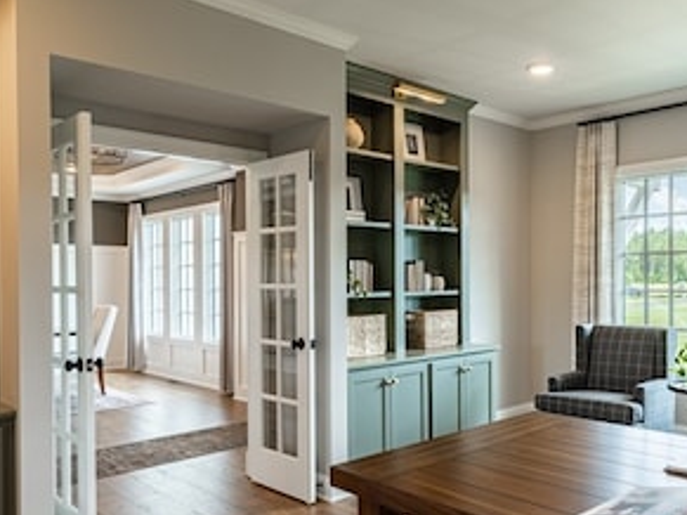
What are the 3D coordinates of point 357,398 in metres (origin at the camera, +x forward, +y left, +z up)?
(3.91, -0.12, -0.90)

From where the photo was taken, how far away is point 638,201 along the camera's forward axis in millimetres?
4995

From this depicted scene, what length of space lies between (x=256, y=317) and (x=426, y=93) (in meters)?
2.00

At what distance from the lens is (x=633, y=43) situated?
12.0 ft

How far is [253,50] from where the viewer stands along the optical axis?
11.2 feet

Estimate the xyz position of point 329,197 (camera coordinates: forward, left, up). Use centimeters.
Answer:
(378, 5, 35)

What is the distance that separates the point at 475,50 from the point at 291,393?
2.43 m

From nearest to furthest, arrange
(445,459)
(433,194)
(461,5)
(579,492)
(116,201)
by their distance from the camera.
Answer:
1. (579,492)
2. (445,459)
3. (461,5)
4. (433,194)
5. (116,201)

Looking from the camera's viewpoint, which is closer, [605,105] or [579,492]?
[579,492]

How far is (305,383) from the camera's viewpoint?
3.67 metres

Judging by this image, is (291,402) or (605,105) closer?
(291,402)

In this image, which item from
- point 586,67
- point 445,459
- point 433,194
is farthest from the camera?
point 433,194

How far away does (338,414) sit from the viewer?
12.3 ft

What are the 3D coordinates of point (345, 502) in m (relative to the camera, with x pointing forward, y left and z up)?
(3.67, -0.04, -1.47)

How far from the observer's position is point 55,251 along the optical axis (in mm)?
3124

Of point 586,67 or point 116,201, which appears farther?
point 116,201

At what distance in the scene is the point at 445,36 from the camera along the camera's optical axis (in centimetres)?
372

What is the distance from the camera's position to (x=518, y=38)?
12.1 feet

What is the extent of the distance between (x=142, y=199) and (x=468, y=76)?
6214 millimetres

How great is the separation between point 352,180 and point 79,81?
1.82 meters

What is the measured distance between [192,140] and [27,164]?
121 centimetres

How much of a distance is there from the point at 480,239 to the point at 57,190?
3.32 metres

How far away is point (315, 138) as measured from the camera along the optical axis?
386 centimetres
